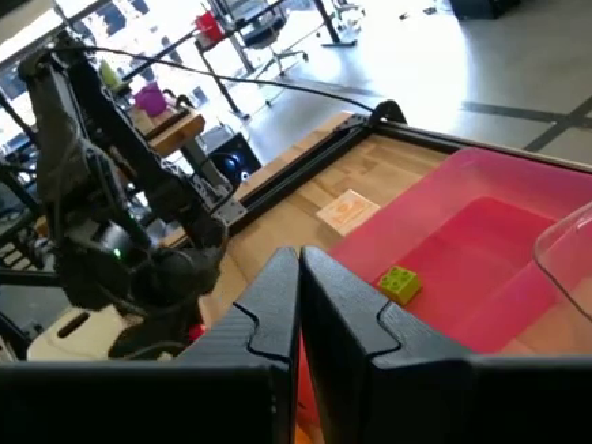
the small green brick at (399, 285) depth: 47.5 centimeters.
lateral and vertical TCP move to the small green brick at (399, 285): Right by 13.4 centimeters; down by 19.9 centimeters.
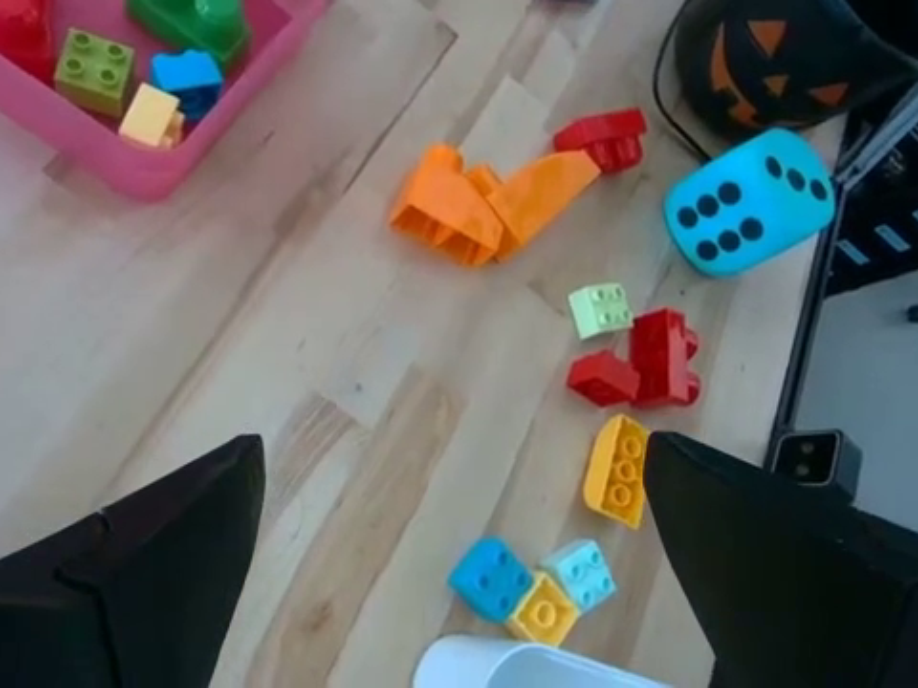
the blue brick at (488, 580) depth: 33.1 centimeters.
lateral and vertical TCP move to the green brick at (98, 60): Left by 16.8 centimeters; up by 8.8 centimeters.
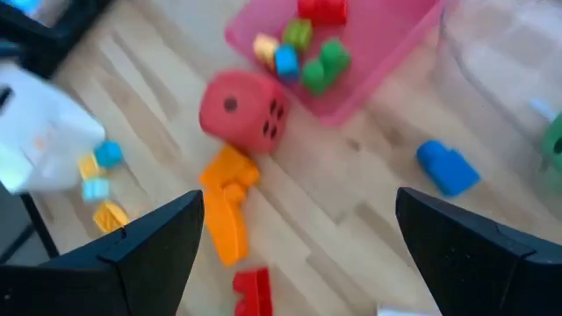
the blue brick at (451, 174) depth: 28.1 centimeters.
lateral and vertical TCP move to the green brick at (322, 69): Right by 3.9 centimeters; up by 3.4 centimeters.
